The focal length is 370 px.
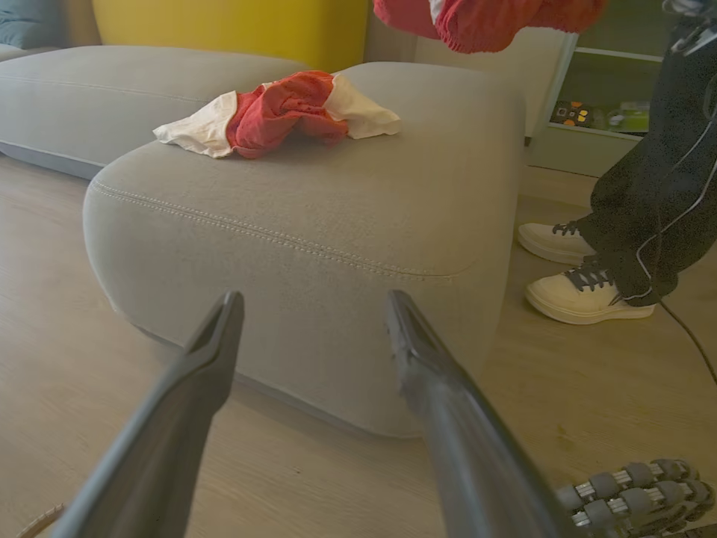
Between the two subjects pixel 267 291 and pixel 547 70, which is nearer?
pixel 267 291

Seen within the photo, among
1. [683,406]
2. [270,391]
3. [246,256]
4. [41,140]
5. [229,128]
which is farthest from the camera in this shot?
[41,140]

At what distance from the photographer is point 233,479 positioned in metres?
0.495

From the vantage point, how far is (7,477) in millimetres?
451

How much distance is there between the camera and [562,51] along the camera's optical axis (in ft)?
4.367

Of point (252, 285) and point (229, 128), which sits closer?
point (252, 285)

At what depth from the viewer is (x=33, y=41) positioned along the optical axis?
1.262 m

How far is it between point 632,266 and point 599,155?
87.5 cm

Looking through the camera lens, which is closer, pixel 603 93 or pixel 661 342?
pixel 661 342

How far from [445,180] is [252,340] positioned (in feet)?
1.001

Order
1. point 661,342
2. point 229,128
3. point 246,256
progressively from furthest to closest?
point 661,342 → point 229,128 → point 246,256

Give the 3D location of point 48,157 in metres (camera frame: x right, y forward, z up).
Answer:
(-0.991, 1.055, 0.358)

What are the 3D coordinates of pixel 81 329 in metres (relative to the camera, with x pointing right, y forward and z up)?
(-0.543, 0.667, -0.119)

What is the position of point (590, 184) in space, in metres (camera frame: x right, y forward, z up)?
(0.861, 1.417, 0.317)

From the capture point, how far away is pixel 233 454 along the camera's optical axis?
0.521m

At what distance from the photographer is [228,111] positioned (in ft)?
1.580

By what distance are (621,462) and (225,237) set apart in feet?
2.190

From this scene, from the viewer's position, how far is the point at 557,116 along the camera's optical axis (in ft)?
4.717

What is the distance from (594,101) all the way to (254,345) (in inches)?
62.36

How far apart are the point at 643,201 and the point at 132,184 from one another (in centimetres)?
84.4

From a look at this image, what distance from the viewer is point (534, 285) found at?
2.810 ft

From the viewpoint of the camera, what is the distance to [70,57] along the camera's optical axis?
1051 millimetres

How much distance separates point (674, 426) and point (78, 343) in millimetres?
1068
